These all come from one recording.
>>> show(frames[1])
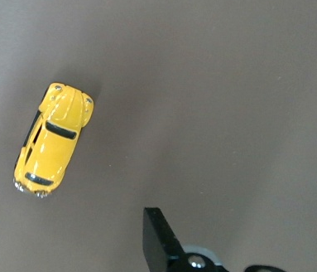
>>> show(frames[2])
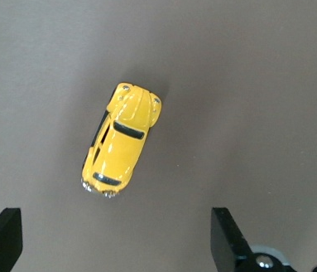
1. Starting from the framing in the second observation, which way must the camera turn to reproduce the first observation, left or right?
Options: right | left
right
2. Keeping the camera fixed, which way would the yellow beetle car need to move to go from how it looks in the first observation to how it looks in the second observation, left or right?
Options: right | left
right
